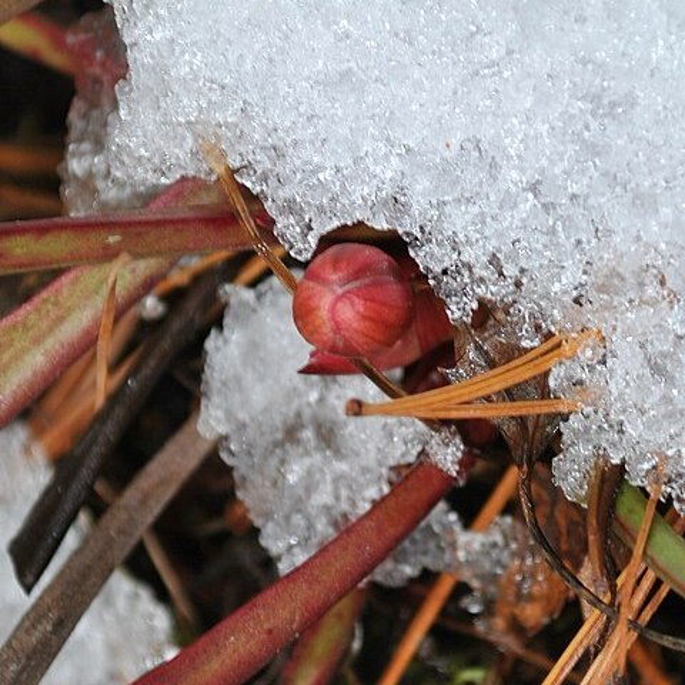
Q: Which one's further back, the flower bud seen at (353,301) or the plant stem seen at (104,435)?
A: The plant stem
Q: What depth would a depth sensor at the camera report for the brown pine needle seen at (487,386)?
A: Around 18.8 centimeters
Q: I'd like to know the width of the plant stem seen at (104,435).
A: Around 0.4 centimeters
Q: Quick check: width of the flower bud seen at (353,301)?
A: Around 1.2 centimeters
